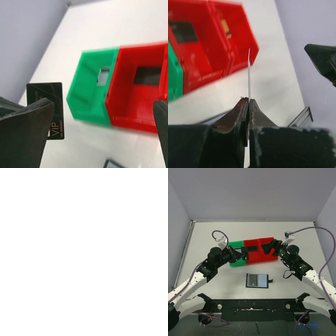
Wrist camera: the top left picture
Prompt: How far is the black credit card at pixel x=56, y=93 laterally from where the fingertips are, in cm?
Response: left: 6.9 cm

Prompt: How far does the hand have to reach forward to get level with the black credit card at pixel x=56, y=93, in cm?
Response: 6.8 cm

